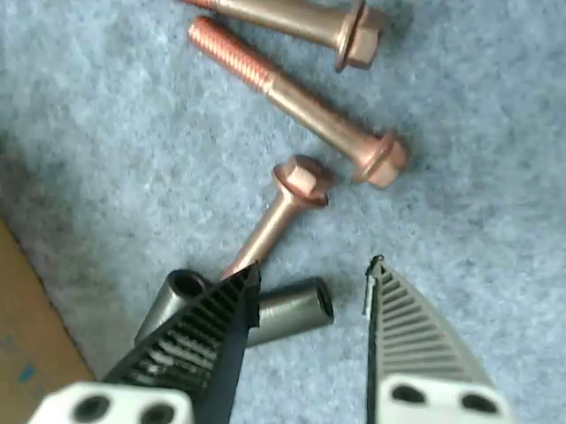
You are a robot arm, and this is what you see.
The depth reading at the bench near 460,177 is 0.129 m.
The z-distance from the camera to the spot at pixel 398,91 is 0.122 m.
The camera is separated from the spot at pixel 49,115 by 0.141 m.
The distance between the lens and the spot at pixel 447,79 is 0.119 m.
